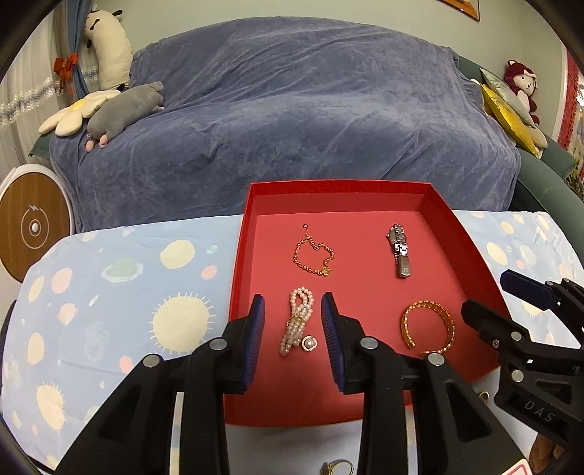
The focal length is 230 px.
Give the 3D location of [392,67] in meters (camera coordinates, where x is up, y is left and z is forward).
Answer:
(0.926, -0.514, 0.819)

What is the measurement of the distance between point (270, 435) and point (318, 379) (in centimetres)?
6.1

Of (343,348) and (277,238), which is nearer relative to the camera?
(343,348)

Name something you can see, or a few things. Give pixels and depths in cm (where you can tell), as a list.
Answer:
- gold bangle [429,327]
- red tray [241,256]: 19.3 cm
- gold chain bracelet [314,254]
- gold ring [338,468]
- pendant [310,343]: 17.5 cm
- silver watch [400,250]: 23.6 cm

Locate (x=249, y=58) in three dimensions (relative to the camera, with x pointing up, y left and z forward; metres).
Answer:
(0.873, 0.209, 0.774)

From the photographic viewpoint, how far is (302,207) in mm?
285

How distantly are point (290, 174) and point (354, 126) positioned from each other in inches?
10.28

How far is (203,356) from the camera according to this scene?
69 mm

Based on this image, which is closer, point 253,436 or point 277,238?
point 253,436

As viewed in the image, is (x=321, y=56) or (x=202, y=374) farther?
(x=321, y=56)

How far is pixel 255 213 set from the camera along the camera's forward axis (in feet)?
0.909

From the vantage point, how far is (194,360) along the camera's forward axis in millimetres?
67

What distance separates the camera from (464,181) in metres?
0.692

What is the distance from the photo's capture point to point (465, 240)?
0.650 ft

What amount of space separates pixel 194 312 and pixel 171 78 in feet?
4.372

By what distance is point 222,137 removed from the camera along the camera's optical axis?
2.070ft

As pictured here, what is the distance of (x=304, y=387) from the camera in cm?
15.2

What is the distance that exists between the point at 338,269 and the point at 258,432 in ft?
0.570
